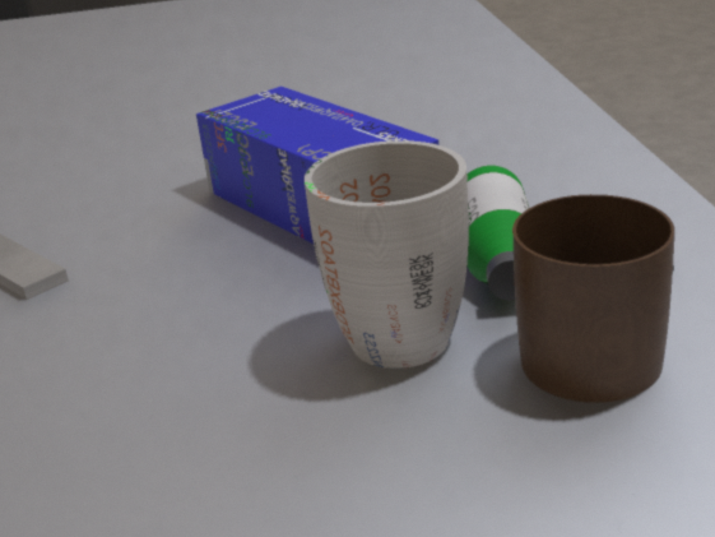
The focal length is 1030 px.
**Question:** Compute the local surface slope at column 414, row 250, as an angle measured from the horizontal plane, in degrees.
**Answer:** 89

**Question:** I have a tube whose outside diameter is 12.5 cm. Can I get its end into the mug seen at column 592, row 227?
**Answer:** Nope.

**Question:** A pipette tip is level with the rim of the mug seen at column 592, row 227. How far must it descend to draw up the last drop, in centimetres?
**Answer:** 8.9

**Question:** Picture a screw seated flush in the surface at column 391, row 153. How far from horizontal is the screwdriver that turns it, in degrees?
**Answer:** 0

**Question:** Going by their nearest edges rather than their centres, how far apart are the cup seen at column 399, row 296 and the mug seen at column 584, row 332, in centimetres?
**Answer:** 3.0

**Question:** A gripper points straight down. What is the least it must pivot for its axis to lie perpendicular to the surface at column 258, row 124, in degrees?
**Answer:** 0

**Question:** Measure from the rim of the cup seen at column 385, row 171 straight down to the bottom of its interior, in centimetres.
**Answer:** 11.8

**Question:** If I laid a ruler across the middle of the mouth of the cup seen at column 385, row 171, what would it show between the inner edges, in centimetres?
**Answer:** 8.8

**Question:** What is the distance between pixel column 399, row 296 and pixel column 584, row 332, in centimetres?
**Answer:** 10.9

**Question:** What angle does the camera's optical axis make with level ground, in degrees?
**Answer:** 28

